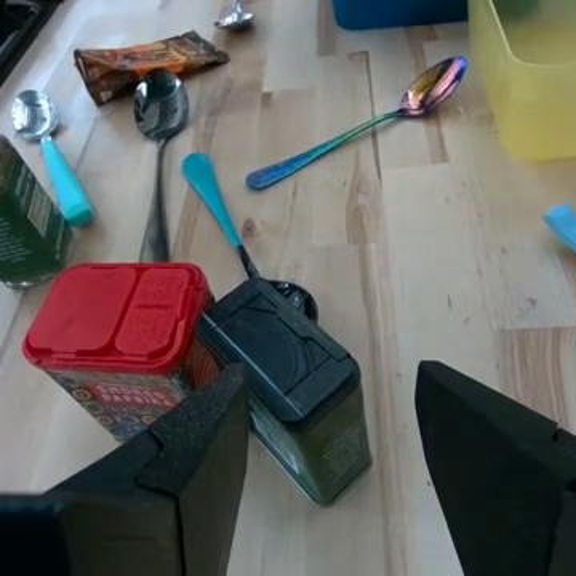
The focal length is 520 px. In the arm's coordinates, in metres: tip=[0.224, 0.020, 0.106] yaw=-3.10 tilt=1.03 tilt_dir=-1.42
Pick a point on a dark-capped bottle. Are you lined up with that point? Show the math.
Dark-capped bottle: at (290, 384)
Spot straight below the gripper: (368, 532)
Gap right in the picture ≈ -0.017 m
Gap up in the picture ≈ 0.024 m
Picture right, in the arm's axes = (cos(yaw), sin(yaw)) = (cos(-3.10), sin(-3.10)) = (-0.999, -0.042)
Picture up, in the arm's axes = (-sin(yaw), cos(yaw)) = (0.042, -0.999)
Move = gap right × picture right + gap up × picture up = -0.017 × (-0.999, -0.042) + 0.024 × (0.042, -0.999) = (0.018, -0.023) m
New position = tip + move = (0.224, 0.020) + (0.018, -0.023) = (0.242, -0.003) m
Length of the move = √(0.018² + (-0.023)²) = 0.029 m
Lined up (within 0.02 m)? 0.029 ≥ 0.02, so no
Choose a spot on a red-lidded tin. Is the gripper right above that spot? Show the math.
Red-lidded tin: at (124, 335)
Spot straight below the gripper: (368, 532)
Gap right in the picture ≈ -0.077 m
Gap up in the picture ≈ 0.049 m
Picture right, in the arm's axes = (cos(yaw), sin(yaw)) = (cos(-3.10), sin(-3.10)) = (-0.999, -0.042)
Picture up, in the arm's axes = (-sin(yaw), cos(yaw)) = (0.042, -0.999)
Move = gap right × picture right + gap up × picture up = -0.077 × (-0.999, -0.042) + 0.049 × (0.042, -0.999) = (0.079, -0.046) m
New position = tip + move = (0.224, 0.020) + (0.079, -0.046) = (0.303, -0.026) m
Length of the move = √(0.079² + (-0.046)²) = 0.091 m
Lined up (within 0.02 m)? 0.091 ≥ 0.02, so no
